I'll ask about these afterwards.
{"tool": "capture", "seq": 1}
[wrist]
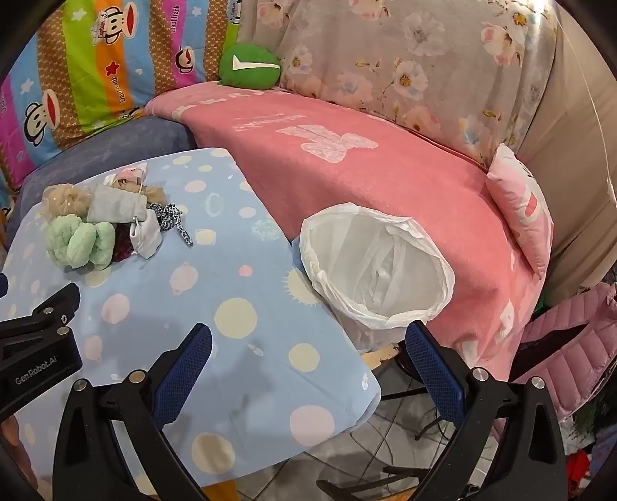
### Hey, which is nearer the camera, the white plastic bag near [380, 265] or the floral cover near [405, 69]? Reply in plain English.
The nearer one is the white plastic bag.

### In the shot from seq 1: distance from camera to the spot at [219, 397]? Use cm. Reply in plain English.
The depth is 20.5 centimetres.

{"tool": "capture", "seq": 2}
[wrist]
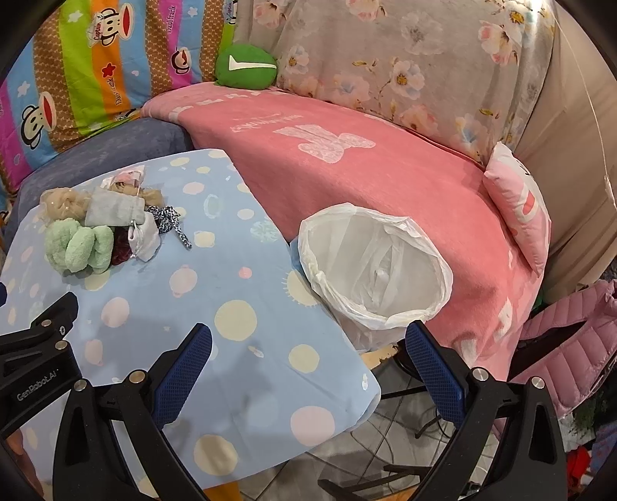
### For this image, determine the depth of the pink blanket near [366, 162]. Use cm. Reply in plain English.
Looks like 54.7 centimetres.

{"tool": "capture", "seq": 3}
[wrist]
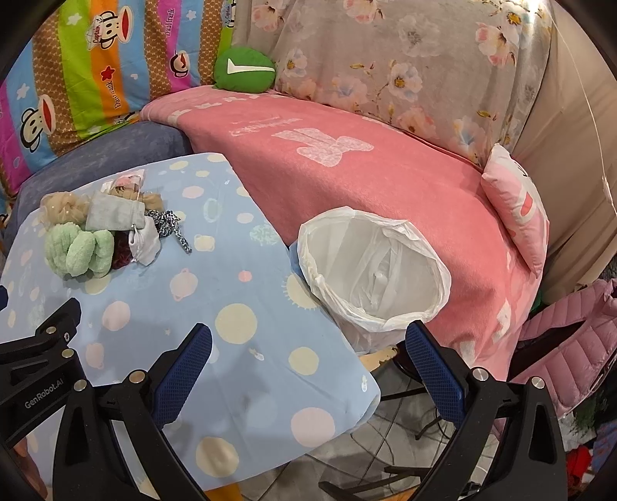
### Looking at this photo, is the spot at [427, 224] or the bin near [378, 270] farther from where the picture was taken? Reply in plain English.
The bin near [378, 270] lies farther out.

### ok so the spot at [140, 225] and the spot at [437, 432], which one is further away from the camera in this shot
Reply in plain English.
The spot at [437, 432].

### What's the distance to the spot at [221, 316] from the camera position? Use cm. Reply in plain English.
27.5 centimetres or so.

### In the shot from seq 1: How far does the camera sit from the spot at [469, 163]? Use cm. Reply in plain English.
Roughly 78.1 centimetres from the viewpoint.

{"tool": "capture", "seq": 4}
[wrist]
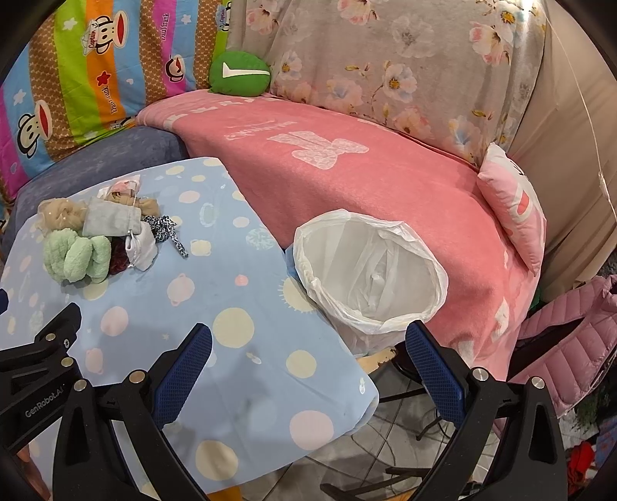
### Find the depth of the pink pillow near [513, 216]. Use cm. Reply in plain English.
Its depth is about 50.6 centimetres.

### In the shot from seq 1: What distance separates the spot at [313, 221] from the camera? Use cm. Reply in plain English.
Estimated at 37.7 centimetres.

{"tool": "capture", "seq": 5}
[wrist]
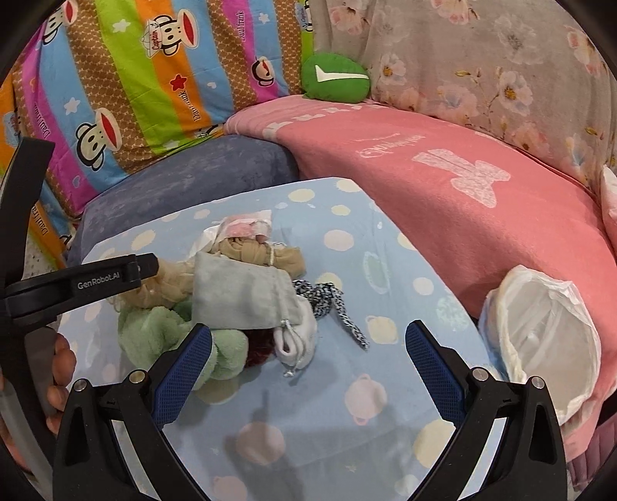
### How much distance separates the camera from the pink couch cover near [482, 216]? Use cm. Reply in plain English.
33.6 centimetres or so.

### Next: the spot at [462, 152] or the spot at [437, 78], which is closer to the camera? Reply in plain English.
The spot at [462, 152], it seems.

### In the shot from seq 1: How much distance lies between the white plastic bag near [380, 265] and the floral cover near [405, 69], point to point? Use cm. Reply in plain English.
That's roughly 86.0 centimetres.

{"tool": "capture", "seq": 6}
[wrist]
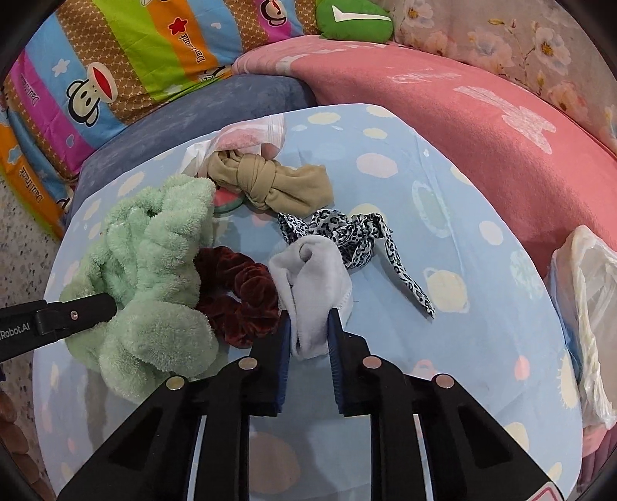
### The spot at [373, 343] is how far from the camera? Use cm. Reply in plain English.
It's 14.5 centimetres away.

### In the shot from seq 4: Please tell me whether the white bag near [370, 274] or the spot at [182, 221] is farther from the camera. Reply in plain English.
The white bag near [370, 274] is the more distant one.

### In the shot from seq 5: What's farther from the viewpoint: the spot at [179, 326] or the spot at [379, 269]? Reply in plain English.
The spot at [379, 269] lies farther out.

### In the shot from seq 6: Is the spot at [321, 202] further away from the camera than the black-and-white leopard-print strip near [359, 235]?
yes

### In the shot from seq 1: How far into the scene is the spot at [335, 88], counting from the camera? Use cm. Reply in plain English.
Close to 95.4 centimetres.

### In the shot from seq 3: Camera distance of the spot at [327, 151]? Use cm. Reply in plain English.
It's about 57.0 centimetres away.

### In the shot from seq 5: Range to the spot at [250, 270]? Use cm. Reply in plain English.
Estimated at 22.2 centimetres.

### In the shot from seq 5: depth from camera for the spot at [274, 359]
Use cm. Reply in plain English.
About 23.7 centimetres from the camera.

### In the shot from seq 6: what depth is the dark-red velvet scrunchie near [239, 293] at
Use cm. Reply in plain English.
14.9 centimetres or so.

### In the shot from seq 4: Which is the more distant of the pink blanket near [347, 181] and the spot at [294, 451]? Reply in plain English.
Looks like the pink blanket near [347, 181].

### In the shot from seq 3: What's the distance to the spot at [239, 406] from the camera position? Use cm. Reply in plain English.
20.8 centimetres, roughly.

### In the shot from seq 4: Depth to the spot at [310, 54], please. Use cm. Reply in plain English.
I'd estimate 84.5 centimetres.

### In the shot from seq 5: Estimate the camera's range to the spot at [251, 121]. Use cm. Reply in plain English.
The depth is 79.9 centimetres.

